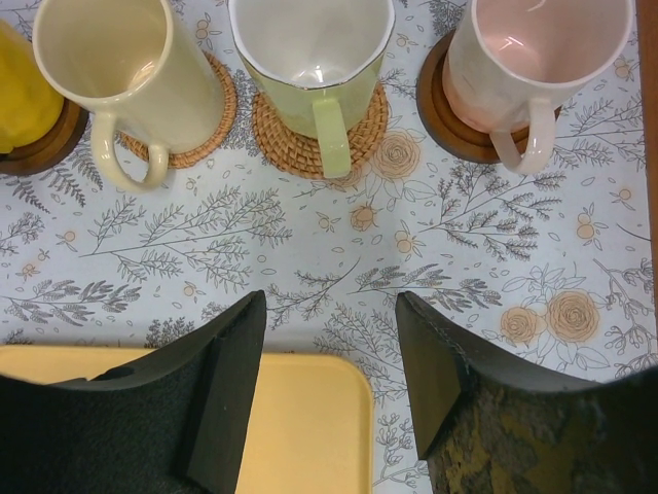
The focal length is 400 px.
claw tip to the glossy yellow ceramic mug at [124, 59] distance ... 257 millimeters.
the yellow cup at [31, 105] fingertip range ... 287 millimeters.
required lateral move for the pink cup at [521, 56] ... Right.
